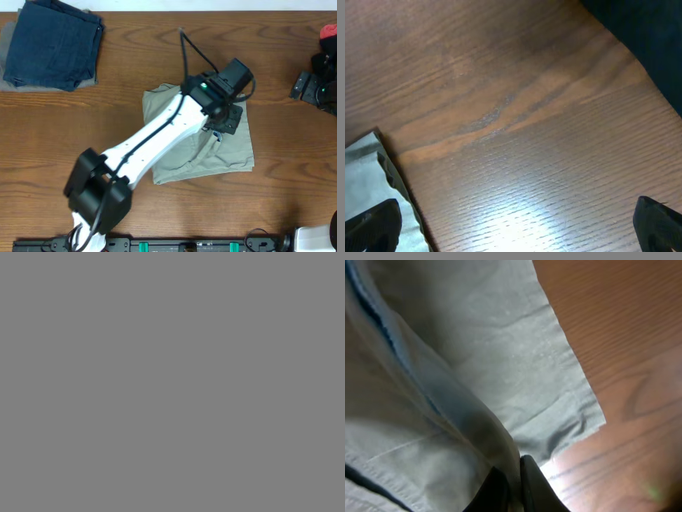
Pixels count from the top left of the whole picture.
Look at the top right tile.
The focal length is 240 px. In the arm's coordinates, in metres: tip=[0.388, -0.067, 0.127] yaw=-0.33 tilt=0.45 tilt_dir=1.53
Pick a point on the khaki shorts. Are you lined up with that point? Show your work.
Khaki shorts: at (349, 175)
Where the gripper would land: (535, 166)
Gap right in the picture ≈ -0.204 m
Gap up in the picture ≈ -0.016 m
Picture right, in the arm's axes = (cos(yaw), sin(yaw)) = (cos(-0.33), sin(-0.33)) = (0.946, -0.324)
Picture up, in the arm's axes = (-sin(yaw), cos(yaw)) = (0.324, 0.946)
Move = gap right · picture right + gap up · picture up = -0.204 · (0.946, -0.324) + (-0.016) · (0.324, 0.946) = (-0.198, 0.051) m
Target = tip + move = (0.388, -0.067) + (-0.198, 0.051) = (0.190, -0.016) m
Length of the move = √((-0.198)² + 0.051²) = 0.204 m
Lined up (within 0.02 m)? 0.204 ≥ 0.02, so no
